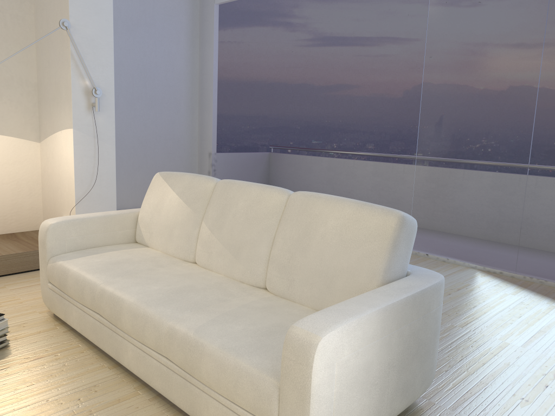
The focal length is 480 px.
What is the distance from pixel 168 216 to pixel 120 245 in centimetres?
42

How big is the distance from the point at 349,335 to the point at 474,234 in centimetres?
312

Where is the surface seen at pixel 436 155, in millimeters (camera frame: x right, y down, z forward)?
(1453, -484, 4405)

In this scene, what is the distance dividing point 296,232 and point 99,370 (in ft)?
3.70

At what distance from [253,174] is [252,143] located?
283cm

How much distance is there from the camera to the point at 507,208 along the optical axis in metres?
4.01

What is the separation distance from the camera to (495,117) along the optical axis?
4007 millimetres

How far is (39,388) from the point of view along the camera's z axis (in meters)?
2.08

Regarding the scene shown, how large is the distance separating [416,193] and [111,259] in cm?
297

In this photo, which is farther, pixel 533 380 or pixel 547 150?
pixel 547 150

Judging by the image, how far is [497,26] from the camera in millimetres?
3930

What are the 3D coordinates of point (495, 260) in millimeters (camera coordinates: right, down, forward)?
(1864, 453, 4118)

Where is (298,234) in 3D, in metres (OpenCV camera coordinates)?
(0.10, 0.12, 2.20)

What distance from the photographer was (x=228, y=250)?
249cm

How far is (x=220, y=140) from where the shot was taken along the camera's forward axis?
32.9 ft

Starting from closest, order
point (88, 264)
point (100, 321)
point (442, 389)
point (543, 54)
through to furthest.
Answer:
point (442, 389), point (100, 321), point (88, 264), point (543, 54)

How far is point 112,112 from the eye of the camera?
12.9ft

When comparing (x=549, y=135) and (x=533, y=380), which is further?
(x=549, y=135)

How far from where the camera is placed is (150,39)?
6.13 meters

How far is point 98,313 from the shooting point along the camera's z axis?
2397 mm

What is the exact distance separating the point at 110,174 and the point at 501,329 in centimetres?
313

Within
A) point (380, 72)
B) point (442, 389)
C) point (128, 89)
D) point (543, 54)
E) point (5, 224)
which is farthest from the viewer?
point (380, 72)
